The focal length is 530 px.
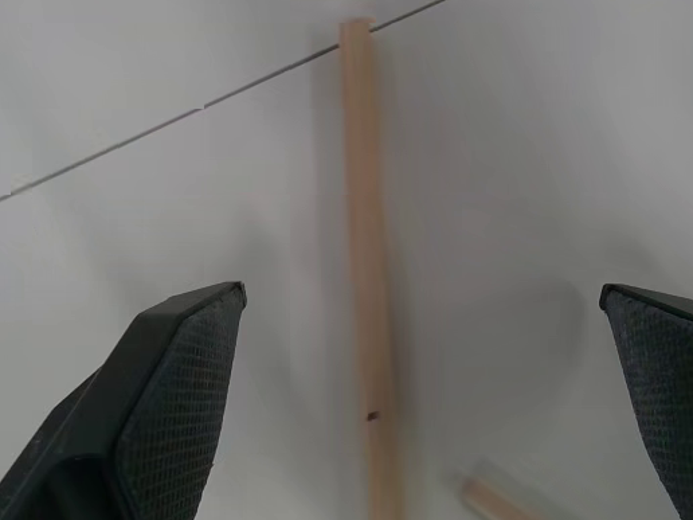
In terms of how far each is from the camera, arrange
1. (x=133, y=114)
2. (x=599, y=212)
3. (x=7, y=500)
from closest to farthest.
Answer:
1. (x=7, y=500)
2. (x=599, y=212)
3. (x=133, y=114)

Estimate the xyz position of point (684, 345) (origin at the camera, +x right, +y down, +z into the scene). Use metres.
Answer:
(0.048, 0.012, 0.073)

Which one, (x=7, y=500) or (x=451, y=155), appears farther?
(x=451, y=155)

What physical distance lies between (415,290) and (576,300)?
0.03 m

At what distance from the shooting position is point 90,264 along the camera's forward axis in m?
0.13

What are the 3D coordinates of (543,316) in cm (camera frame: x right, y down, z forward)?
(3.9, 1.1, 10.4)

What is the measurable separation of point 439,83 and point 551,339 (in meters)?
0.06

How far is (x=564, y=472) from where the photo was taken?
0.10 metres

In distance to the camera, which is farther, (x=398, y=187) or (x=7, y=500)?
(x=398, y=187)

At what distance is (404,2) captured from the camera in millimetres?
120

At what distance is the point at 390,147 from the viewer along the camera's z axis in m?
0.12

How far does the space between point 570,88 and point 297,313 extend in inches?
2.96

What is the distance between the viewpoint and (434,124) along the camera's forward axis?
0.375 ft

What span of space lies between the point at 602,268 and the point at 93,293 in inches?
4.55

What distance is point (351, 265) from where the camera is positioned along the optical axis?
11.4cm

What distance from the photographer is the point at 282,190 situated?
120 mm

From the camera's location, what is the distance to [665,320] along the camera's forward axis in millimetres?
77

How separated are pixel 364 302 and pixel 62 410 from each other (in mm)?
61

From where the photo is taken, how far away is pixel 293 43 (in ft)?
0.41

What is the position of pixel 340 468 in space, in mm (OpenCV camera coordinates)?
(-1, 43, 108)

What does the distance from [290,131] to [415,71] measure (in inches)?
1.22

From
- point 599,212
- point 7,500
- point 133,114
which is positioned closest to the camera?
point 7,500
